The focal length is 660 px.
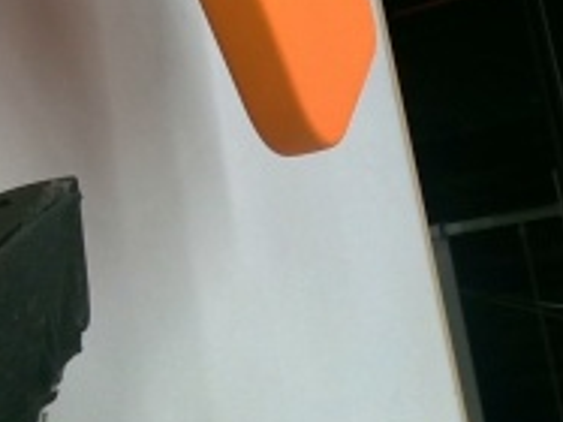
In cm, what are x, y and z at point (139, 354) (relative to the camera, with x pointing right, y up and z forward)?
(-3.5, -3.5, 17.2)

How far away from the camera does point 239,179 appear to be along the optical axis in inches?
9.10

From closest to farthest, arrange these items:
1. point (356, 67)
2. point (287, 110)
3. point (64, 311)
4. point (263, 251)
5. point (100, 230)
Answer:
point (64, 311), point (287, 110), point (356, 67), point (100, 230), point (263, 251)

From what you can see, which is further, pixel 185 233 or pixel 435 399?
pixel 435 399

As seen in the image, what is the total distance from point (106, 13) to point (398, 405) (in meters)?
0.232

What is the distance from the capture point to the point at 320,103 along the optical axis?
0.120 meters

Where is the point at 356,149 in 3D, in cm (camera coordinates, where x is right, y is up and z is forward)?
(4.0, 3.3, 34.5)

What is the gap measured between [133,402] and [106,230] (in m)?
0.042

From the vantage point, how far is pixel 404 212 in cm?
40.0

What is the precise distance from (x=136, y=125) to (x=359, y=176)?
17.4 centimetres

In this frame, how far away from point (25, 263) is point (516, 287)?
1731 mm

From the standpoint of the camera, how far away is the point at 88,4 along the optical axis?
0.178 meters

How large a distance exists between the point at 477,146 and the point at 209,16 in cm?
149.2

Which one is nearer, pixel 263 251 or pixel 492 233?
pixel 263 251

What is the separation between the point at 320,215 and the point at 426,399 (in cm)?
14.2

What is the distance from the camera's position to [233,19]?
0.347ft

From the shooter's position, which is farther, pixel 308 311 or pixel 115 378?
pixel 308 311

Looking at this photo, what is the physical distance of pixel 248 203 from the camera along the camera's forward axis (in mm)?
234

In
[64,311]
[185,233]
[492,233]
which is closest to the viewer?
[64,311]

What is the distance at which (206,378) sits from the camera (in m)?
0.194

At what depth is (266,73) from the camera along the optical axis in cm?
11.0

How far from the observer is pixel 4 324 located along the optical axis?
7.1 centimetres

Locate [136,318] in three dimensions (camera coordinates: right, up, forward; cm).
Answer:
(-3.6, -2.7, 17.3)
